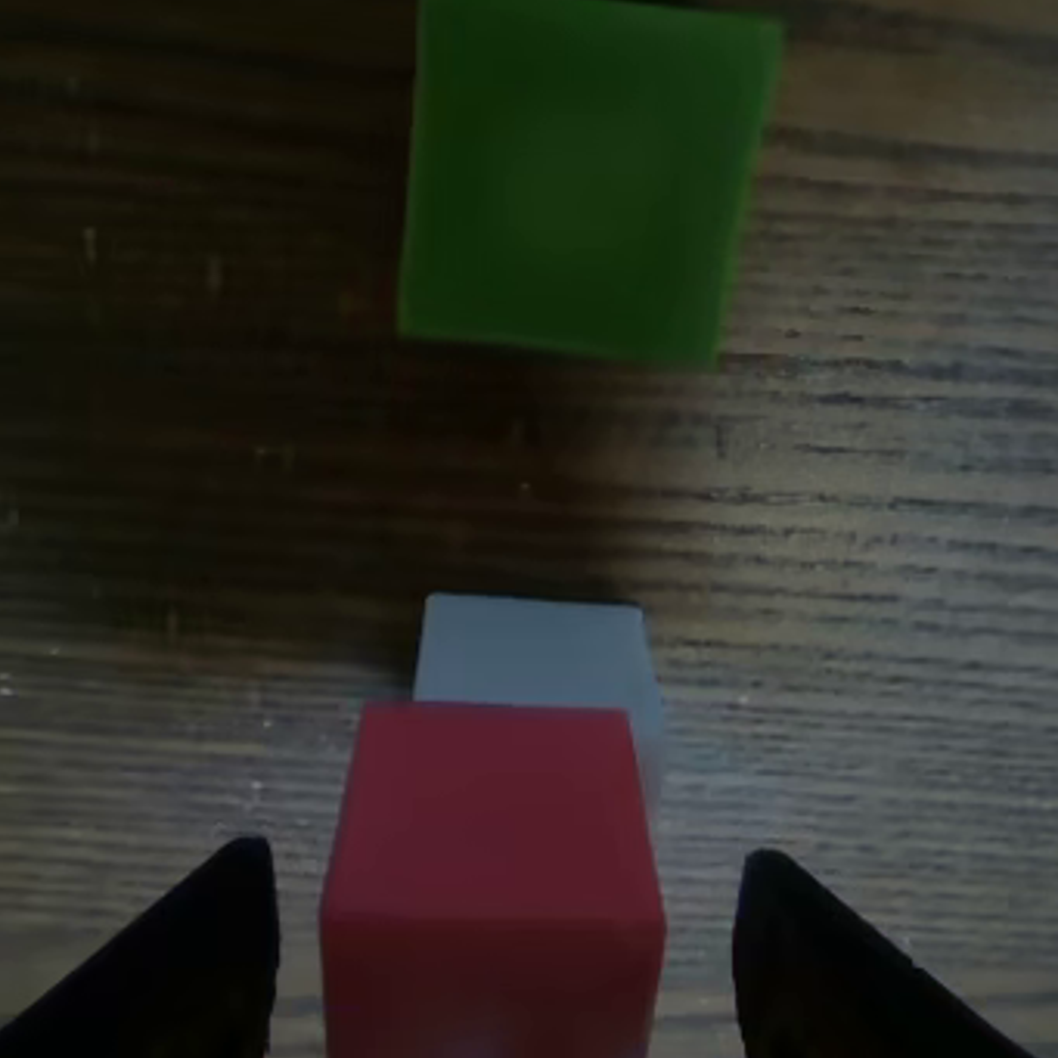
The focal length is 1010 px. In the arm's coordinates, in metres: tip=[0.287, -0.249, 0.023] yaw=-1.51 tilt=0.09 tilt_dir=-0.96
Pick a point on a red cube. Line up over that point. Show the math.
Red cube: at (491, 860)
Where the gripper would land: (495, 908)
Gap right in the picture ≈ -0.001 m
Gap up in the picture ≈ 0.017 m
Picture right, in the arm's axes = (cos(yaw), sin(yaw)) = (cos(-1.51), sin(-1.51)) = (0.061, -0.998)
Picture up, in the arm's axes = (-sin(yaw), cos(yaw)) = (0.998, 0.061)
Move = gap right · picture right + gap up · picture up = -0.001 · (0.061, -0.998) + 0.017 · (0.998, 0.061) = (0.017, 0.002) m
New position = tip + move = (0.287, -0.249) + (0.017, 0.002) = (0.304, -0.247) m
Length of the move = √(0.017² + 0.002²) = 0.017 m
Lined up before the move (within 0.02 m)? 0.017 < 0.02, so yes
